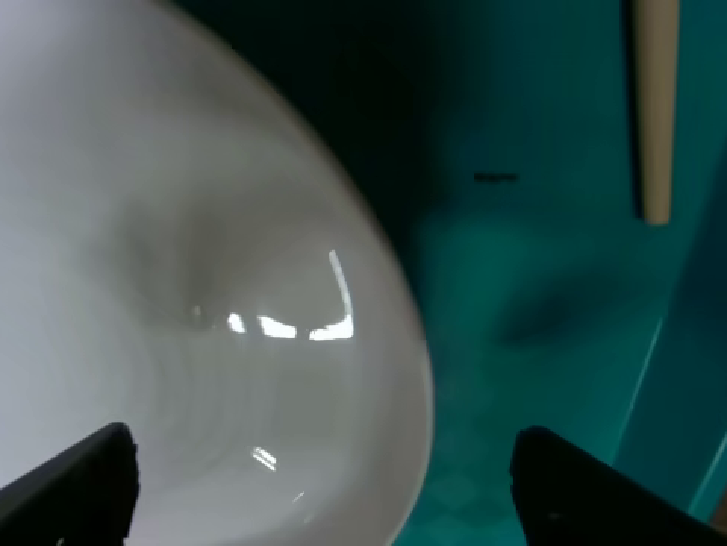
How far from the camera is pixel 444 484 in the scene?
13.8 cm

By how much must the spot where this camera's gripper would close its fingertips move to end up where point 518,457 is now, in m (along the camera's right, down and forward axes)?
(0.037, 0.001, 0.002)

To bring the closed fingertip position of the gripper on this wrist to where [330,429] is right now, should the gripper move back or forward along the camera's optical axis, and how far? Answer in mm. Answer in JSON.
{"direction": "forward", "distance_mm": 31}

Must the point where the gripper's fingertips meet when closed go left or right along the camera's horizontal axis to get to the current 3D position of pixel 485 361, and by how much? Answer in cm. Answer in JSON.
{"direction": "right", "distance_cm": 3.6}

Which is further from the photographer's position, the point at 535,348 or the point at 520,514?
the point at 535,348

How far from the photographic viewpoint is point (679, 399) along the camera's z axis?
11.4cm

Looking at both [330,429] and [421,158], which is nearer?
[421,158]

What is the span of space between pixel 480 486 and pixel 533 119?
0.319 feet

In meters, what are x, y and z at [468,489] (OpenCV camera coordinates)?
(0.029, 0.060, 0.138)

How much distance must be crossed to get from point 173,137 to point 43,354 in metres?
0.071

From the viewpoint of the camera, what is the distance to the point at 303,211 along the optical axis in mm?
99

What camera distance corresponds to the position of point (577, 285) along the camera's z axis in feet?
0.357

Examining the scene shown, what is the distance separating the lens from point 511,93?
0.300ft

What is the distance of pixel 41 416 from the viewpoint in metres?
0.130

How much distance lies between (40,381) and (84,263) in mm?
41

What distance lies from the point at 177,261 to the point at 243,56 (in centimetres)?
4.5

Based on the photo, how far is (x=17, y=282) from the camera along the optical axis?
0.112m

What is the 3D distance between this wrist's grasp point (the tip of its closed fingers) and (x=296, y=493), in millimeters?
50

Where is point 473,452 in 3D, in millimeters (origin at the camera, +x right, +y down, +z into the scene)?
(29, 47, 132)

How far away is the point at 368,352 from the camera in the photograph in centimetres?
11.3

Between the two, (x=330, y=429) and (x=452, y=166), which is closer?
(x=452, y=166)

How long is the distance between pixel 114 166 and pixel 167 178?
0.012 meters

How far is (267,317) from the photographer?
0.111 meters

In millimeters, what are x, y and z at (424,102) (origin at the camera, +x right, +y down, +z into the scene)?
(11, -32, 92)

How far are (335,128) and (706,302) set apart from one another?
0.272 ft
